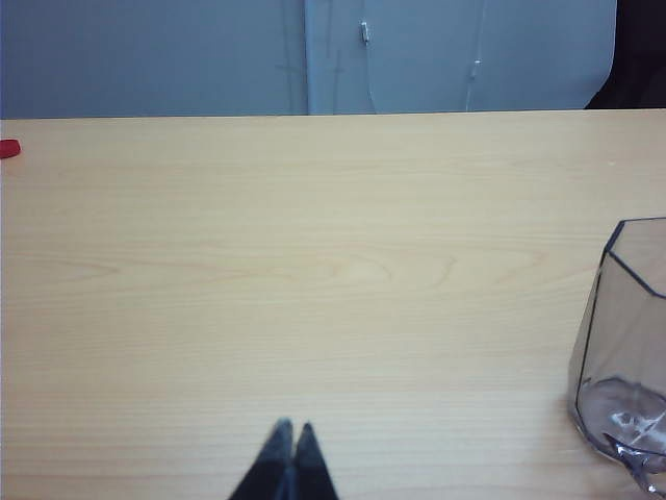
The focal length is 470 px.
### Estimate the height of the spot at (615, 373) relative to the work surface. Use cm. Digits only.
5.4

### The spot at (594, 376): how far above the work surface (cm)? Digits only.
4.1

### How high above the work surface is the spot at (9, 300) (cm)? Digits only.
0.0

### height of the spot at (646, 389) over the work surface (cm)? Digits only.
6.0

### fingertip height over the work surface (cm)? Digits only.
13.0

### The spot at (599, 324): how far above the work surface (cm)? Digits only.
6.8

